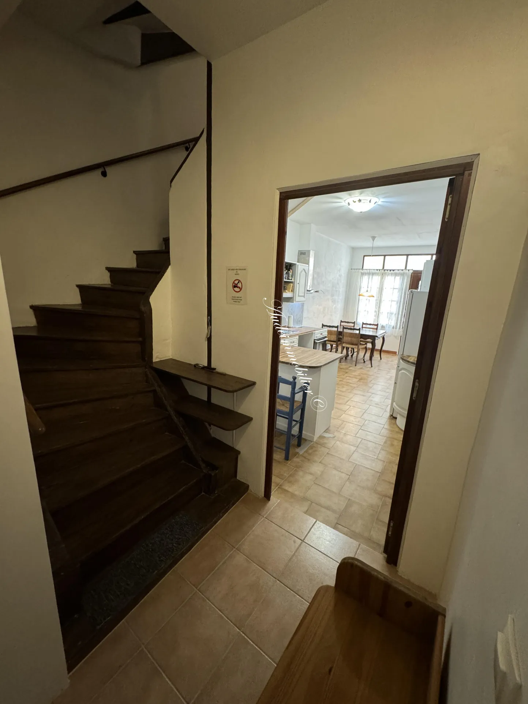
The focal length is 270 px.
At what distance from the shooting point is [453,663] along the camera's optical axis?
725 millimetres

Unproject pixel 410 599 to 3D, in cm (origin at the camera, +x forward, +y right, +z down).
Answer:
(91, 48, 82)

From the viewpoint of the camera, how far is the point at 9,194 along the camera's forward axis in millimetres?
2082

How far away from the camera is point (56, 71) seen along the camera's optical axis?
2217mm

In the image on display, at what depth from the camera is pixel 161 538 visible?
1.67 meters

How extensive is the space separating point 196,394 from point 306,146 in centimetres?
190

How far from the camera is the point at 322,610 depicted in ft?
3.25

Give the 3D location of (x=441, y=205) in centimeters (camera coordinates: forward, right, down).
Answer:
(382, 246, -204)

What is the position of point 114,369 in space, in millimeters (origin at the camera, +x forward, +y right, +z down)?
(2006, -1092, 124)

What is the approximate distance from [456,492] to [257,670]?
118cm

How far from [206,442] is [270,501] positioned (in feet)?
2.23

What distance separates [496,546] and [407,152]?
4.73 ft

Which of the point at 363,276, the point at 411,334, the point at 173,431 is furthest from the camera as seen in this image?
the point at 363,276

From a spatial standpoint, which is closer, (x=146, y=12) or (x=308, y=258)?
(x=146, y=12)

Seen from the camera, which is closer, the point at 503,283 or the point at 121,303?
the point at 503,283

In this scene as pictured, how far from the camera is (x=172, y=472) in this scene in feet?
6.25

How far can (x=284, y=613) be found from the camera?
1371 mm

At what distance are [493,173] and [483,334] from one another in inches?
24.8

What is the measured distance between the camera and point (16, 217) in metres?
2.15

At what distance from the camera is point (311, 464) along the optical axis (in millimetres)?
2578

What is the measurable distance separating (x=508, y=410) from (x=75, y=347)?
2465 mm

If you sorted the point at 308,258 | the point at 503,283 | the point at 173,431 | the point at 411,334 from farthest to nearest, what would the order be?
1. the point at 308,258
2. the point at 411,334
3. the point at 173,431
4. the point at 503,283

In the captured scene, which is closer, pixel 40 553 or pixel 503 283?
pixel 40 553
